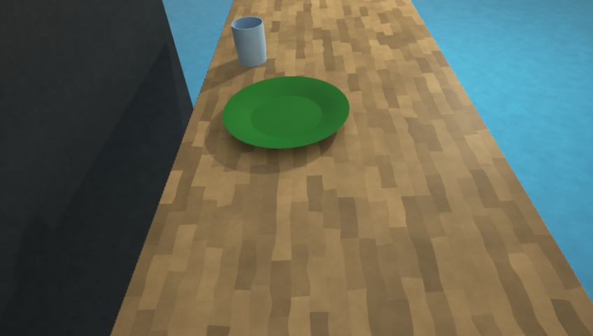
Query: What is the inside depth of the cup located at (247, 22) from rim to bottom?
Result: 81 mm
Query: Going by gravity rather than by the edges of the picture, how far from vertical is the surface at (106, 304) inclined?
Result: 0°
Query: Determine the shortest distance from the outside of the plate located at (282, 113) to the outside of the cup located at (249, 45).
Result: 101 mm
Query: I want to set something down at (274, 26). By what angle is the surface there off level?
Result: 0°
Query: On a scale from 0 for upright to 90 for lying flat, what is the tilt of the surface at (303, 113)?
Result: 90°
